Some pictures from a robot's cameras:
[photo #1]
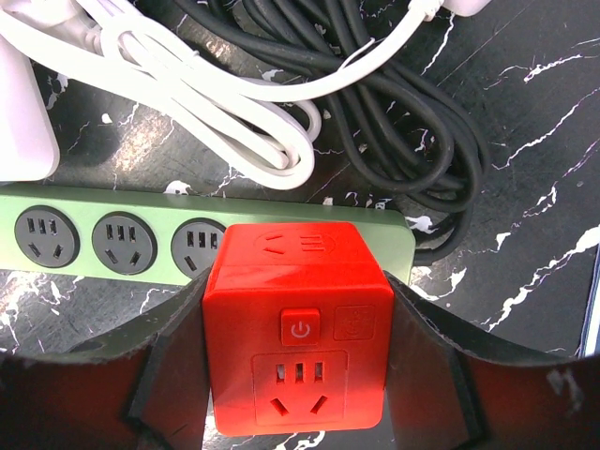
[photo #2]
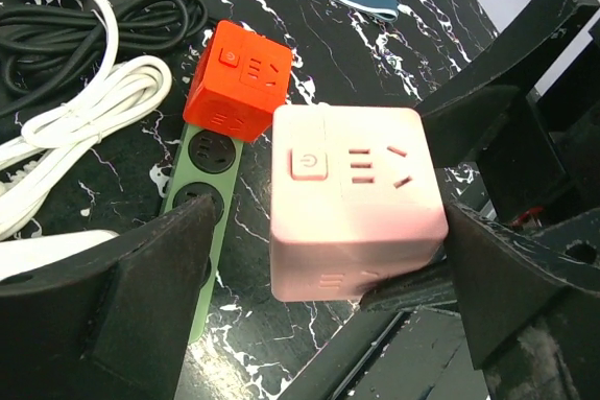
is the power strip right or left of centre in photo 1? left
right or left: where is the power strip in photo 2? left
